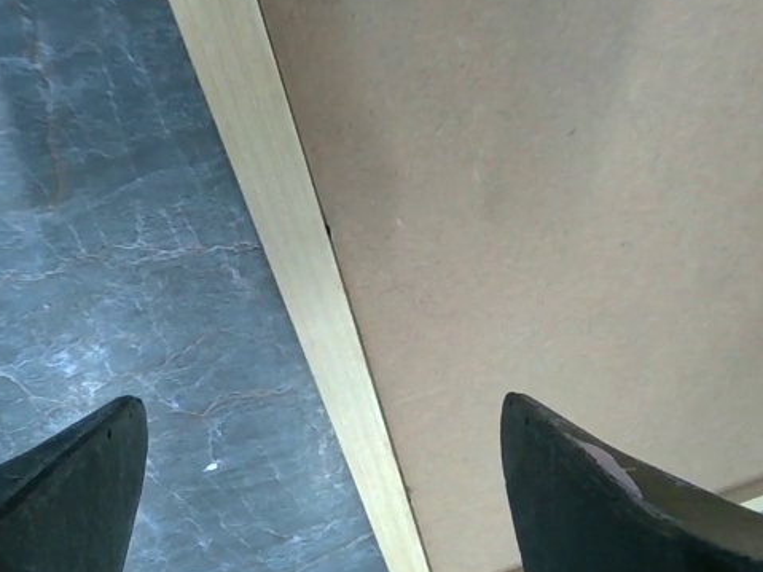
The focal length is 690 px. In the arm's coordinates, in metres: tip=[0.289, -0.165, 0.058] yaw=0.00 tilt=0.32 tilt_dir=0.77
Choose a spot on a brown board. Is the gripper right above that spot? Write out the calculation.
Brown board: at (649, 136)
Spot straight below the gripper: (280, 285)
Gap right in the image ≈ 0.101 m
Gap up in the image ≈ 0.033 m
Image right, in the arm's axes = (cos(yaw), sin(yaw)) = (cos(0.00), sin(0.00)) = (1.000, 0.000)
Image up, in the arm's axes = (-sin(yaw), cos(yaw)) = (0.000, 1.000)
Move = gap right * image right + gap up * image up = 0.101 * (1.000, 0.000) + 0.033 * (0.000, 1.000) = (0.101, 0.033) m
Goal = tip + move = (0.289, -0.165) + (0.101, 0.033) = (0.390, -0.132) m
Length of the move = sqrt(0.101^2 + 0.033^2) = 0.106 m
Lined up (within 0.02 m)? 0.106 >= 0.02, so no
